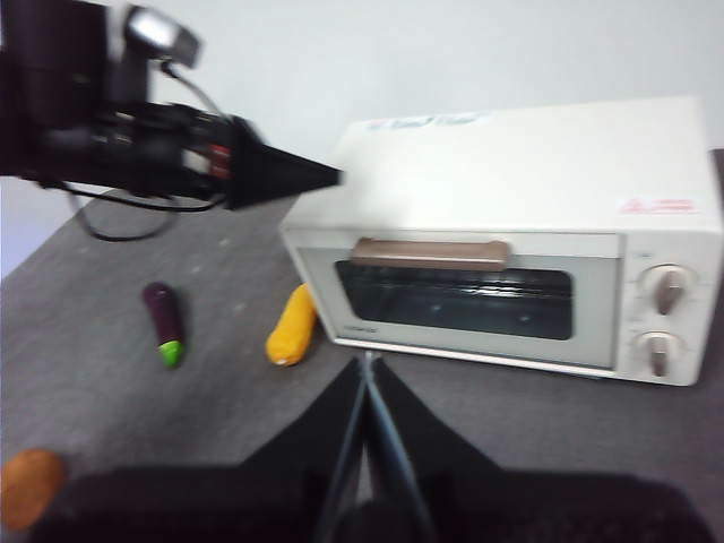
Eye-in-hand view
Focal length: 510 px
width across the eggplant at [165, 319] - 1.4in.
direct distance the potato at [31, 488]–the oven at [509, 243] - 20.4in.
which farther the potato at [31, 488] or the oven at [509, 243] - The potato.
